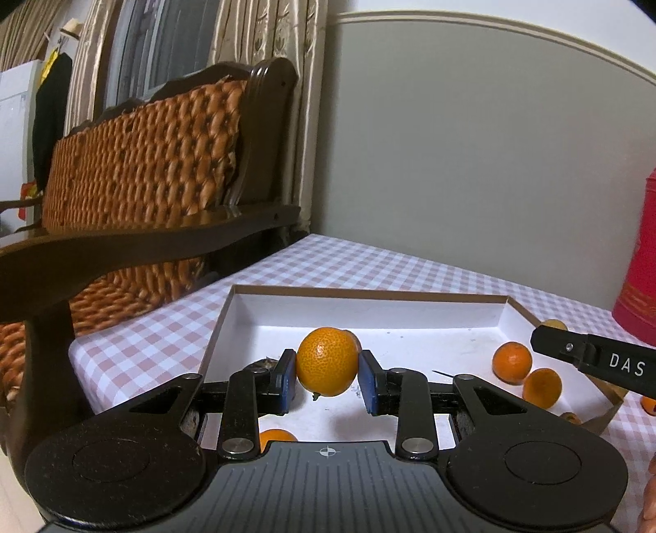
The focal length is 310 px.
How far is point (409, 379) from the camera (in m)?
0.096
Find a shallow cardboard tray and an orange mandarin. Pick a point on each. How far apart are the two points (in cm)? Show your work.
Shallow cardboard tray: pixel (410, 322), depth: about 32.7 cm
Orange mandarin: pixel (327, 361), depth: about 14.0 cm
Difference in the image plane: about 9.1 cm
Depth difference = 32.7 - 14.0 = 18.7 cm
Total distance = sqrt(difference in the image plane^2 + depth difference^2) = sqrt(9.1^2 + 18.7^2) = 20.8 cm
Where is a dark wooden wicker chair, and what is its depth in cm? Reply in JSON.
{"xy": [135, 172], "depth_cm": 65.7}
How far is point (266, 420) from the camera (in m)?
0.199
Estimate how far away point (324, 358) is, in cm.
14.0
